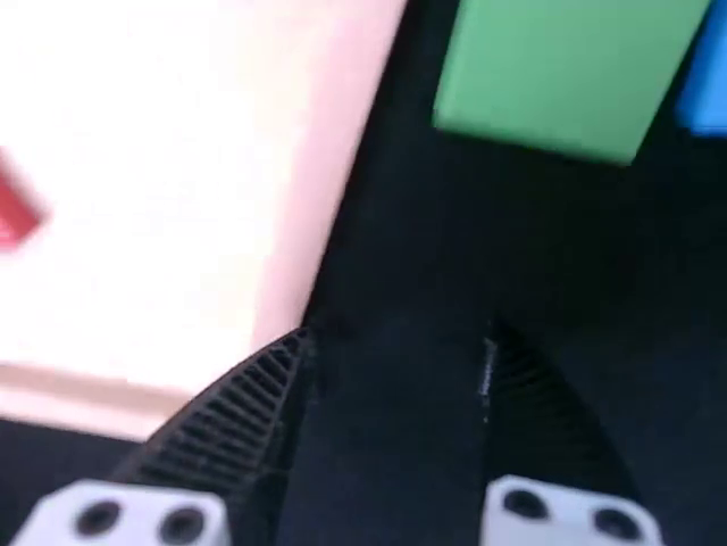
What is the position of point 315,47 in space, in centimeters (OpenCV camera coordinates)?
(-0.8, -4.2, 9.9)

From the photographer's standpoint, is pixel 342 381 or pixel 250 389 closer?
pixel 250 389

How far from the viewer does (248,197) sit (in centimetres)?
11.6

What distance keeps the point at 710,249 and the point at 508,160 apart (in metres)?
0.053

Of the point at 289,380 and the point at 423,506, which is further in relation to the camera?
the point at 423,506

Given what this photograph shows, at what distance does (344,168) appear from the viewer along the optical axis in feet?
0.364

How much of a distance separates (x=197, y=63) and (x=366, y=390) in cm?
9.4

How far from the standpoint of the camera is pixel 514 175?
0.111 meters

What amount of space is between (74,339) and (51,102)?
64mm

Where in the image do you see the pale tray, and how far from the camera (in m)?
(172, 171), 0.114 m

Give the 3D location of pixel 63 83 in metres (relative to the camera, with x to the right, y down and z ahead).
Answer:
(-0.059, -0.037, 0.105)

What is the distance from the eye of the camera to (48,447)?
16.2 centimetres

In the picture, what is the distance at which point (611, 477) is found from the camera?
0.083 metres

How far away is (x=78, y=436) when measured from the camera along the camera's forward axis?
15.8 cm

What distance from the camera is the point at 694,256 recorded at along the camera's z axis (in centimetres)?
12.0

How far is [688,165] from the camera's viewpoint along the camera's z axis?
108mm

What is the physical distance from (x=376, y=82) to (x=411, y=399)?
3.46 inches

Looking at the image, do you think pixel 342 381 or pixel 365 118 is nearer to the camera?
pixel 365 118
